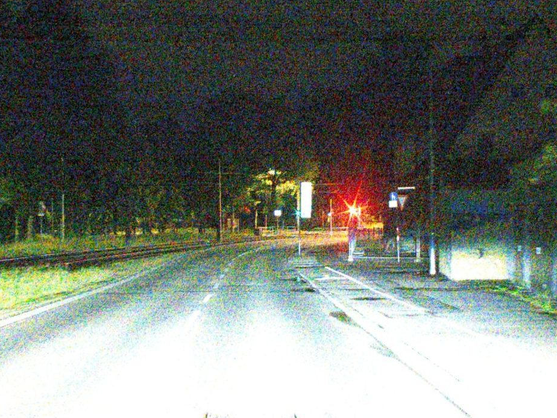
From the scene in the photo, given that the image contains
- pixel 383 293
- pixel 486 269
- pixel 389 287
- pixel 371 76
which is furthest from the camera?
pixel 371 76

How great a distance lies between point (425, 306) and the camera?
60.4 feet

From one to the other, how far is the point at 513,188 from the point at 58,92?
41220 mm

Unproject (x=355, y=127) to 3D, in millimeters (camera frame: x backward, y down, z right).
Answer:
(-76548, -6071, 6057)

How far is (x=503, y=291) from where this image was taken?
72.3 ft

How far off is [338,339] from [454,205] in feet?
53.5

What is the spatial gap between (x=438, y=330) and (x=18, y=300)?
28.2 feet

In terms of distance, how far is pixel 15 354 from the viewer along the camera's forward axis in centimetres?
1179

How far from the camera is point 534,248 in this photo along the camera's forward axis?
81.8ft

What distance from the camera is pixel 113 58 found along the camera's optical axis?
259ft

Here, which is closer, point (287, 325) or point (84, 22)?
point (287, 325)

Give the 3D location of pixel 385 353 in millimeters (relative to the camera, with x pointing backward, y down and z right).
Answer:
(-12440, 1766, 1369)

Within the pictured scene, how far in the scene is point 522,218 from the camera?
88.2 feet

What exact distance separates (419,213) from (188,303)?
1529 inches

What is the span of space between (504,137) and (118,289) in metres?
34.8

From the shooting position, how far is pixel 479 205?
2952 centimetres

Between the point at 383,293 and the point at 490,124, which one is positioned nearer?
the point at 383,293

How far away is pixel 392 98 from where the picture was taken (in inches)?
2898

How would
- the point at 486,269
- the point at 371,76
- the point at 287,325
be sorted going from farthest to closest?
1. the point at 371,76
2. the point at 486,269
3. the point at 287,325

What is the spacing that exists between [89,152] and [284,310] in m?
51.8

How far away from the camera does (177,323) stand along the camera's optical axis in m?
15.9

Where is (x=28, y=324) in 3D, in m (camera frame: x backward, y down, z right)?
(-15.36, 1.75, -3.97)
